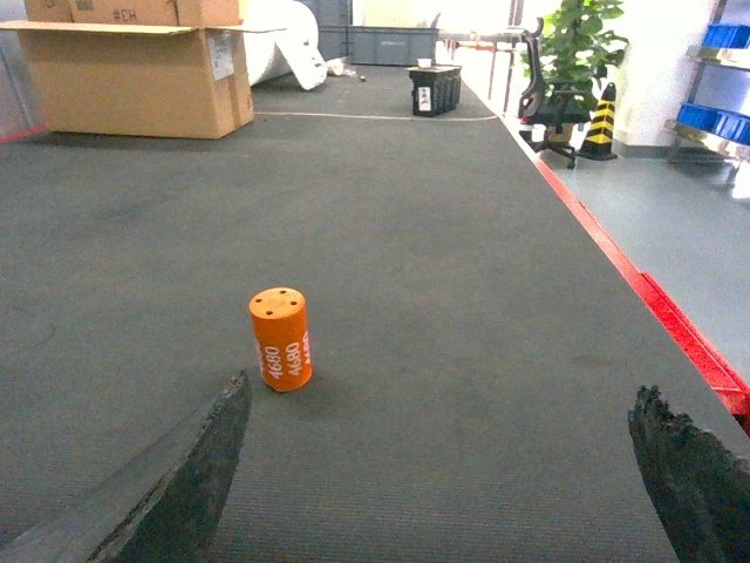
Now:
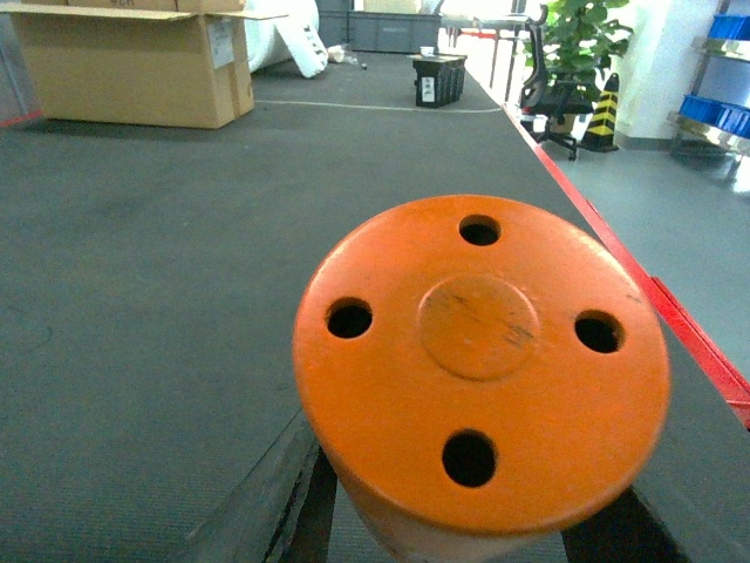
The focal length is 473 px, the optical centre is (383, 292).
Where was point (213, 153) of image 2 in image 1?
[213, 161]
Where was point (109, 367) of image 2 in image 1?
[109, 362]
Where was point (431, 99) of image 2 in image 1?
[428, 108]
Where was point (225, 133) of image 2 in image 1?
[225, 143]
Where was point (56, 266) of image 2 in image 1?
[59, 269]
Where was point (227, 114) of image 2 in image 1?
[228, 125]
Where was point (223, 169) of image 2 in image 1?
[222, 176]
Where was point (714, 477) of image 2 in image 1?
hidden
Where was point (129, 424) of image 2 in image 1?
[128, 414]
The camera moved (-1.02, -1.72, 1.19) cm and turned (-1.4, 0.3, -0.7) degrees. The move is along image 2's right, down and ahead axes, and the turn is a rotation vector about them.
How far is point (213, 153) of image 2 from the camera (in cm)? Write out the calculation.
Match in image 1: (213, 161)
Lens distortion: small
Without the rotation = (213, 161) rotated by (1.4, -0.3, 0.7) degrees = (211, 146)
Disparity in y = 146 - 153 = -7 px, too small to triangulate
Depth ≈ 99.6 cm
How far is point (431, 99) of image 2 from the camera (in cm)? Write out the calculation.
Match in image 1: (428, 108)
Lens distortion: small
Without the rotation = (428, 108) rotated by (1.4, -0.3, 0.7) degrees = (428, 95)
Disparity in y = 95 - 99 = -4 px, too small to triangulate
Depth ≈ 145.8 cm
